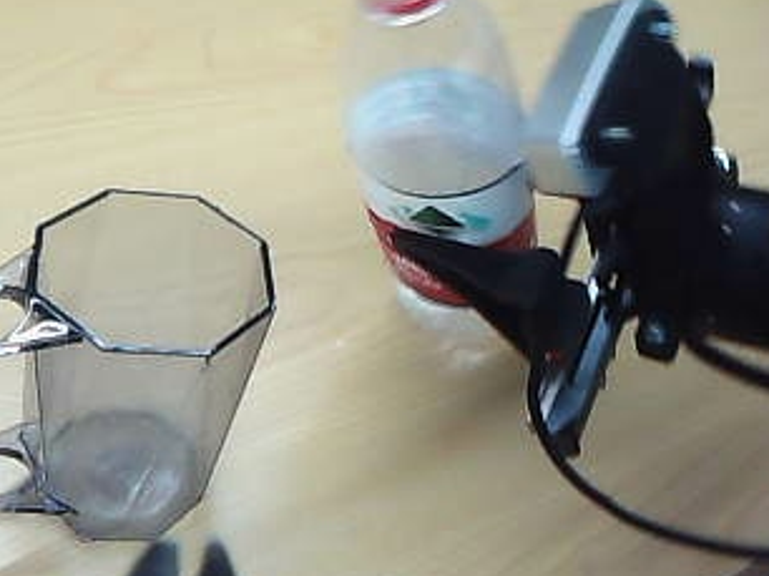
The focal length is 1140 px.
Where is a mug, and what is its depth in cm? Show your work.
Position in the image: (144, 293)
Edge pixels: (30, 510), (154, 191)
Size in pixels = sqrt((154 - 30)**2 + (510 - 191)**2) = 342 px
Actual size ~ 11.7 cm
Distance from the camera = focal length * actual size / size in pixels = 1140 * 11.7 / 342 = 39.0 cm
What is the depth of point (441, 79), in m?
0.396
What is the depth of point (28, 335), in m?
0.339
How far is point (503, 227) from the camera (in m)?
0.429
